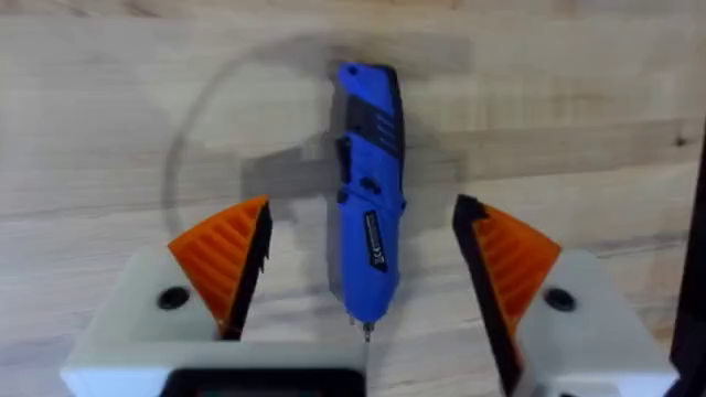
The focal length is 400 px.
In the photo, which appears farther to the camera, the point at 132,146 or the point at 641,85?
the point at 641,85

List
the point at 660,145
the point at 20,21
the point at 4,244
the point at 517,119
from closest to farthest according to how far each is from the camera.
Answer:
the point at 20,21 < the point at 4,244 < the point at 517,119 < the point at 660,145

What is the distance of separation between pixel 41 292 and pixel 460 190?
0.335m

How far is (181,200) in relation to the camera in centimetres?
30.4

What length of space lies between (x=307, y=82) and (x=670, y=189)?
0.375m

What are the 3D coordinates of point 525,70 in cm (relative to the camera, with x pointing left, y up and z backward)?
(-14.4, 10.5, -34.6)

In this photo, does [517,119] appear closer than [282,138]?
No

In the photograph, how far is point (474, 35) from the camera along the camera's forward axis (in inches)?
13.01

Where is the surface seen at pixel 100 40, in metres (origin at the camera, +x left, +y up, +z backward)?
(0.174, 0.103, -0.273)

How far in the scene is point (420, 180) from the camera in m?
0.344

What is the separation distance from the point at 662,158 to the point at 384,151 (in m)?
0.299

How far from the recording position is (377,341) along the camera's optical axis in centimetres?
36.6

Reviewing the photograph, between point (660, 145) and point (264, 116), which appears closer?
point (264, 116)

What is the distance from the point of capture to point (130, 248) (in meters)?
0.302

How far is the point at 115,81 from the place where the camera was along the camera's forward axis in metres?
0.279

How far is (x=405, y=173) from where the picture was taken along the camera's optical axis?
0.340 meters

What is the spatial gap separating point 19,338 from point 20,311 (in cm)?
2.1

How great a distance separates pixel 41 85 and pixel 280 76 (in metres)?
0.158

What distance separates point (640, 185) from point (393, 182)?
27.0 centimetres

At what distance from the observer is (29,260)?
0.947 feet

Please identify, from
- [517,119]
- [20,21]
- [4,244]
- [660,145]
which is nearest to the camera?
[20,21]

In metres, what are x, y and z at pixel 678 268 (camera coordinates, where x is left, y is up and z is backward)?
(-0.343, -0.081, -0.430)

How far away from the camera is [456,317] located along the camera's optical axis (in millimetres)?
379
